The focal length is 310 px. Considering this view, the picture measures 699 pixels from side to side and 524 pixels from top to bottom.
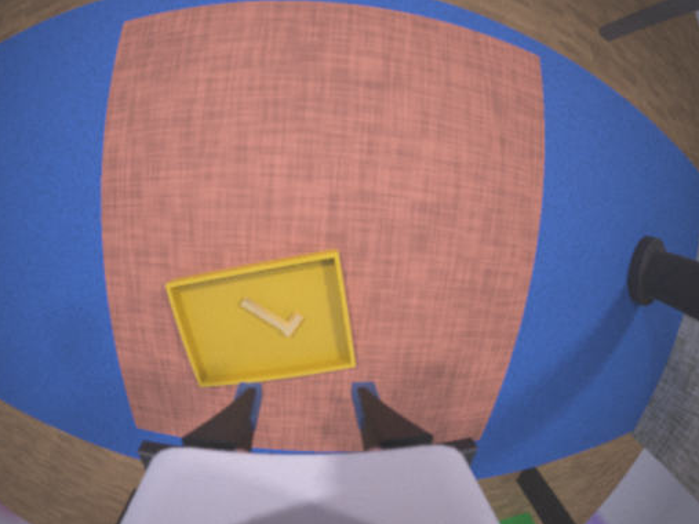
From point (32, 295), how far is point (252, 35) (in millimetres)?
334

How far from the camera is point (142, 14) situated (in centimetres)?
16.5

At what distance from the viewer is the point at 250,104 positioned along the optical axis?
0.200 metres

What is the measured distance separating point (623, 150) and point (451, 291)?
288 mm

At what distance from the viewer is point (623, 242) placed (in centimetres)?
27.2

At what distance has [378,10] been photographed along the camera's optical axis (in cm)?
19.4

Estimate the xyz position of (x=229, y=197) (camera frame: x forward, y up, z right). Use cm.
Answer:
(21.2, 4.8, -8.7)

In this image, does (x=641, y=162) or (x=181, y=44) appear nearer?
(x=181, y=44)

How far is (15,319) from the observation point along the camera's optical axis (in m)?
0.198

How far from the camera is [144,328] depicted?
8.75 inches

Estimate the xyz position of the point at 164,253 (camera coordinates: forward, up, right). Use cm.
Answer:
(21.3, 0.8, -14.5)

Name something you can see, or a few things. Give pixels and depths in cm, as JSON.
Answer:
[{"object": "tray", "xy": [254, 341], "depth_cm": 23.4}, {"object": "hex key", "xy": [272, 317], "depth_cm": 22.4}]

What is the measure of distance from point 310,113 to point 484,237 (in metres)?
0.169

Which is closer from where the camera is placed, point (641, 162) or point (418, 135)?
point (418, 135)

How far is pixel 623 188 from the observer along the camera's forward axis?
0.258 meters

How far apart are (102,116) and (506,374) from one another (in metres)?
0.452

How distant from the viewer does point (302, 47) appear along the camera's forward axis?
7.68 inches
